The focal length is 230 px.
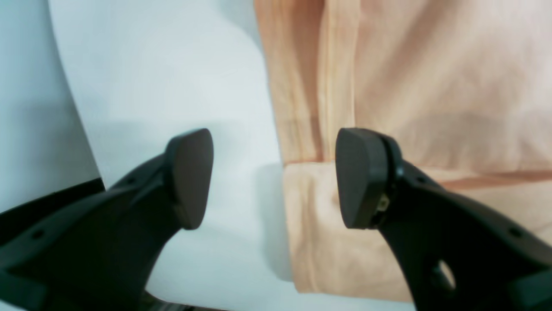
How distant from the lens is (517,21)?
0.438 feet

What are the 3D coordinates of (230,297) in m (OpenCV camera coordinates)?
(-0.058, 0.161, 0.270)

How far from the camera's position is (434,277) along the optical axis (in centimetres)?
6.8

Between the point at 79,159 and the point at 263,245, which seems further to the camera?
the point at 79,159

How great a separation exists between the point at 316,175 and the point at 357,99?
6.5 centimetres

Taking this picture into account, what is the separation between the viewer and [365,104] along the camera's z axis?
0.172 metres

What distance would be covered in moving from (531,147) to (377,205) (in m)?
0.145

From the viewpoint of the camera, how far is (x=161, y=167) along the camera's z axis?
82mm

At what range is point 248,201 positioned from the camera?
228 mm

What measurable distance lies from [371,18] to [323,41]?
1.34 inches

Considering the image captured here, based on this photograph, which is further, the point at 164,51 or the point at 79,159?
the point at 79,159

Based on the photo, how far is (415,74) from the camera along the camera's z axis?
157mm

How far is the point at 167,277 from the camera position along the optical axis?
0.981 feet

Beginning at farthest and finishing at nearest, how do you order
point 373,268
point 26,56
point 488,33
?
point 26,56, point 373,268, point 488,33

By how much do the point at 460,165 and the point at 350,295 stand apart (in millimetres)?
141

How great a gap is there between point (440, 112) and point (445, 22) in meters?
0.055

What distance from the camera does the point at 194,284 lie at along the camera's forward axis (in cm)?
28.5

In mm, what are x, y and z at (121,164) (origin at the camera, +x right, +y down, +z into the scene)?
(-185, 7, 272)

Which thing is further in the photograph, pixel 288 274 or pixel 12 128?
pixel 12 128

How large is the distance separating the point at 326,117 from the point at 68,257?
0.538 ft

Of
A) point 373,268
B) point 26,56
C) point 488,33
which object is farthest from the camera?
point 26,56

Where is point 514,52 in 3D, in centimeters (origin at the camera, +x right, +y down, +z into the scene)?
(14.0, -6.4, 13.8)

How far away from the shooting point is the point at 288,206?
200 mm
